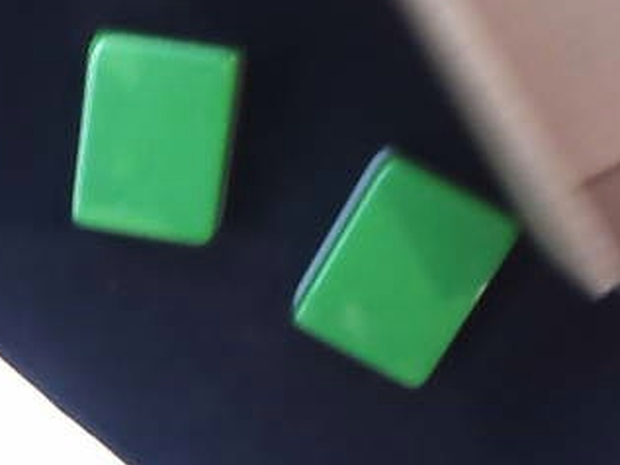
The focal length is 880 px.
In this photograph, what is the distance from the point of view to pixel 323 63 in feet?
0.695

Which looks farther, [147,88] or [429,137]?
[429,137]

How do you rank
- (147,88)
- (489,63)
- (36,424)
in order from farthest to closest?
(36,424)
(489,63)
(147,88)

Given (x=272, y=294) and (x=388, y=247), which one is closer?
(x=388, y=247)

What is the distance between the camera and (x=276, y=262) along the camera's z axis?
222 millimetres

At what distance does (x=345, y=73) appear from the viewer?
0.212 m

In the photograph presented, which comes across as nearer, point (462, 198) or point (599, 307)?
point (462, 198)

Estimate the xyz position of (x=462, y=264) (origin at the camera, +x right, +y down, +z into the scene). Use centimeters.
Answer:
(3.3, 0.7, 19.9)

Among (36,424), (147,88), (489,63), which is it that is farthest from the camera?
(36,424)

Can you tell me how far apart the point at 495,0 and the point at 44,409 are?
6.02 inches

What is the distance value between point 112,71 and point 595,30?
0.110 meters

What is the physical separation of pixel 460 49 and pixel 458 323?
0.207ft

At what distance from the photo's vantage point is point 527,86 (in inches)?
8.37

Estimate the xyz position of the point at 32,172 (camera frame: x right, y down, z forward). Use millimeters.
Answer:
(-70, -15, 218)

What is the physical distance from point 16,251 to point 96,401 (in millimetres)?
45

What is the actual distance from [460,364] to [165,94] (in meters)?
0.099

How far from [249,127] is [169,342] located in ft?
0.194

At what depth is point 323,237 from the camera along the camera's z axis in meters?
0.220

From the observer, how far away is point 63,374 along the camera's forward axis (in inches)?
9.00

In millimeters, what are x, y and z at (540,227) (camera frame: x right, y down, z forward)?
(54, -1, 219)

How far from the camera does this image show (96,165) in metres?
0.194

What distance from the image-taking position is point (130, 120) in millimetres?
192

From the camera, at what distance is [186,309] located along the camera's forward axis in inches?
8.84
